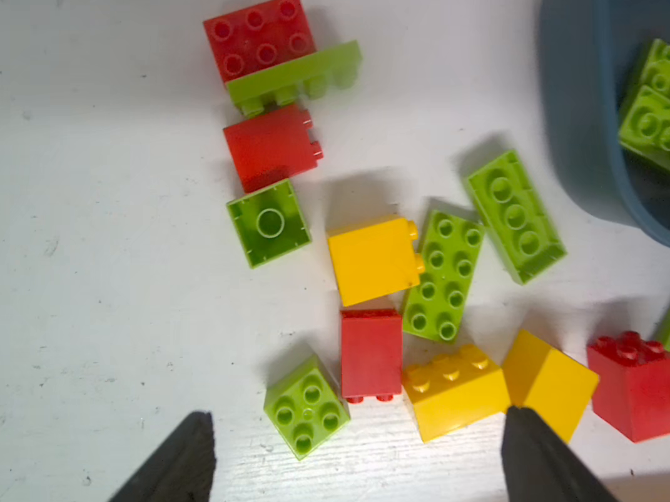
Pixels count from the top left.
If someone wants to set a spoon beside the lime green lego located at (451, 242) on the side opposite the gripper, which side, left or right, in the camera's view should they use? right
If someone said the lime green lego located at (451, 242) is to the right of the yellow brick located at (552, 383) in this photo, would they be right? no
